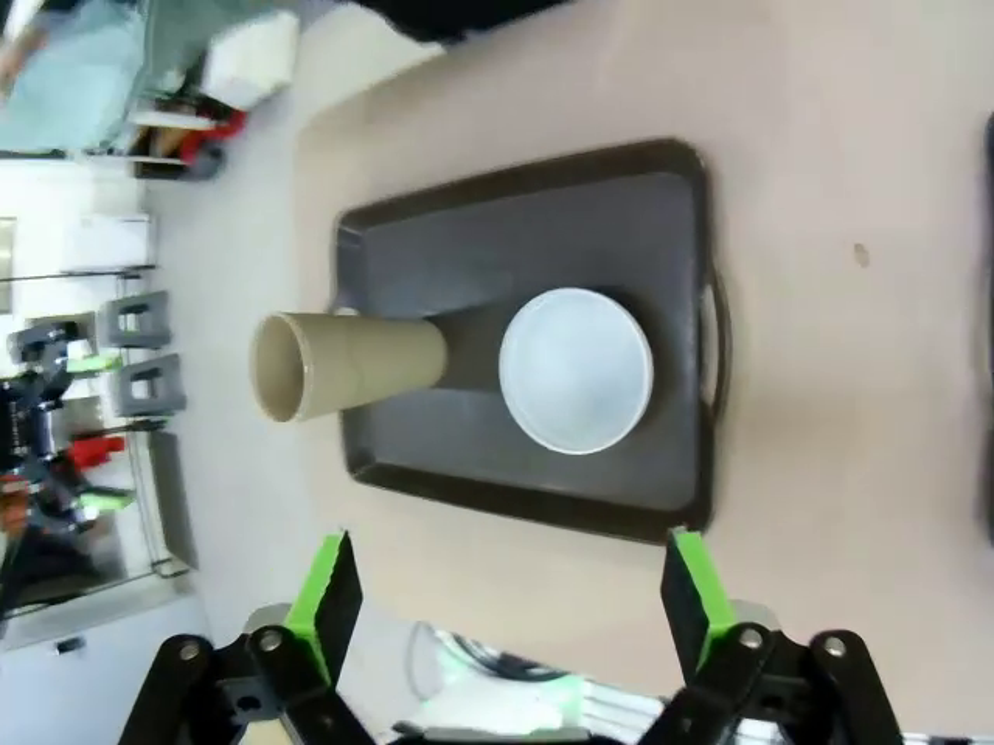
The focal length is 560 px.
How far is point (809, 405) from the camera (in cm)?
34.0
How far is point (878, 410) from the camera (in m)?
0.312
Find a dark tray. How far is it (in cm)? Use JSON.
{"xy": [612, 224], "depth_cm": 40.9}
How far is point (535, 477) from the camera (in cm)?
47.5
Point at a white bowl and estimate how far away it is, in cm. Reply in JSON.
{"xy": [575, 349], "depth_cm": 41.3}
